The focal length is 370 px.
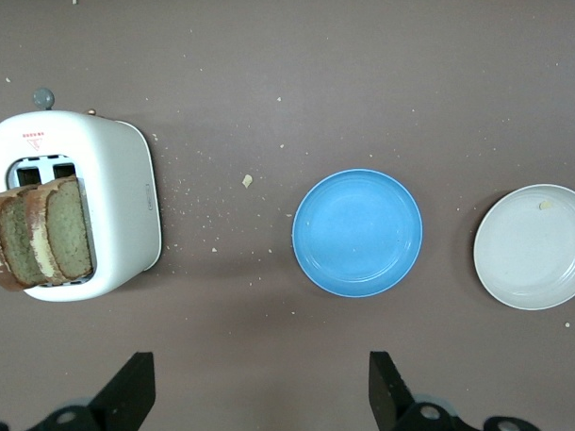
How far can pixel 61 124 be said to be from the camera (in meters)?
0.401

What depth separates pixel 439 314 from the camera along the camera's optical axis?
0.599 meters

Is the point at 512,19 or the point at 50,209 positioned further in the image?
the point at 512,19

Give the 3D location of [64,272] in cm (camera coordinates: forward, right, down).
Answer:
(37.1, -22.9, 5.8)

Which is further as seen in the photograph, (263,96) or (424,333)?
(424,333)

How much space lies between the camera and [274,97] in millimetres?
554

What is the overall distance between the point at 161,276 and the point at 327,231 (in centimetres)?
27.7

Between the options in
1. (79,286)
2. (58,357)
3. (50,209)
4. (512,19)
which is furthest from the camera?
(58,357)

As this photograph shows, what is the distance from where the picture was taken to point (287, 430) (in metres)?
0.625

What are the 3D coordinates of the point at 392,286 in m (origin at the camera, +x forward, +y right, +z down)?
(0.571, 0.165, 0.111)

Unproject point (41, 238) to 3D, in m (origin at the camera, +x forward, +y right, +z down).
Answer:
(0.343, -0.235, 0.022)

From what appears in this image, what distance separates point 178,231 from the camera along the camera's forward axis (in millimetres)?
579

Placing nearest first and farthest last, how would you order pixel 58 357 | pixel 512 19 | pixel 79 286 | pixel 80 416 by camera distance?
pixel 80 416 → pixel 79 286 → pixel 512 19 → pixel 58 357

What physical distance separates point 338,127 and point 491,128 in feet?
0.774

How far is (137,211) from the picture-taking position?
487 millimetres

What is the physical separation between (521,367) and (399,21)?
23.41 inches

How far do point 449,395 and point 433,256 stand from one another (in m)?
0.247

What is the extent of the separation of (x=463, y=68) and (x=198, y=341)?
1.969ft

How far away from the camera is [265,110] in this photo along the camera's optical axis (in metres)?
0.557

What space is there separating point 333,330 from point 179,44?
1.663 feet

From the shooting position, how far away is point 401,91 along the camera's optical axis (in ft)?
1.818

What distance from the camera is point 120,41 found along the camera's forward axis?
54.3cm

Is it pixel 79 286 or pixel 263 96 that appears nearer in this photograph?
pixel 79 286
